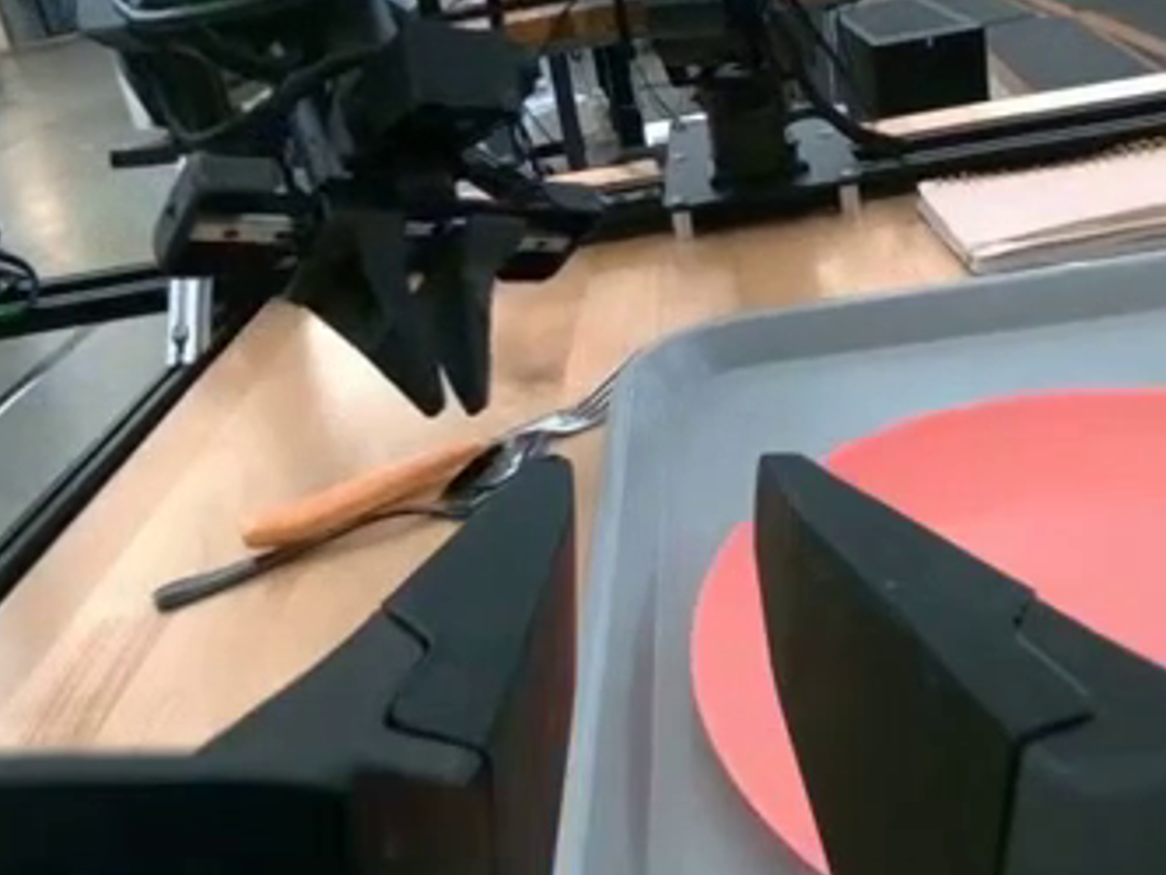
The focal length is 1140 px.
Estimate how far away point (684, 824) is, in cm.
30.3
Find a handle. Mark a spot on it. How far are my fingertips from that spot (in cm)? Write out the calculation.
Where the fingertips would meet: pixel (684, 506), depth ≈ 10.9 cm
Handle: pixel (323, 516), depth ≈ 48.2 cm
Ahead = object depth - fingertip depth = 48.2 - 10.9 = 37.3 cm
Right of the fingertips ≈ -11.6 cm
Down from the fingertips ≈ 6.8 cm
Distance = sqrt(ahead^2 + right^2 + down^2) = sqrt(37.3^2 + (-11.6)^2 + 6.8^2) = 39.6 cm
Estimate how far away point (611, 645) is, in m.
0.356
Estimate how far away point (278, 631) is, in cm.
43.2
